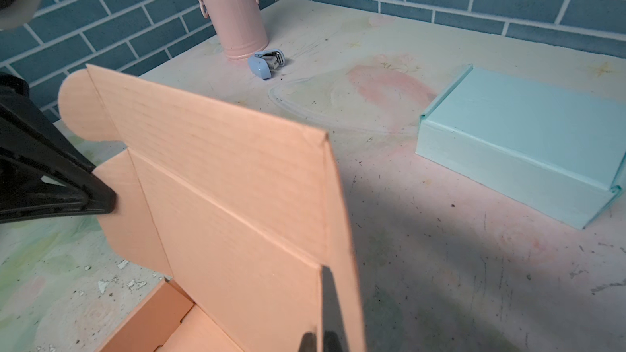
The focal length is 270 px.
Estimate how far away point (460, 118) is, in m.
0.256
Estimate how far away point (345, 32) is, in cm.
50.7
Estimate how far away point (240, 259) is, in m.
0.124
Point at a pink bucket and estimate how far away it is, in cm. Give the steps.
Pixel: (229, 0)
Endpoints: (212, 23), (259, 9)
Size in the image = sqrt((259 - 212)^2 + (23 - 9)^2) = 49 px
Real size ≈ 8.6 cm
Distance from the camera = focal length * real size / size in the image = 270 * 8.6 / 49 = 47.4 cm
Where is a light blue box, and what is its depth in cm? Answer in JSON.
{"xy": [550, 144], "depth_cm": 22.0}
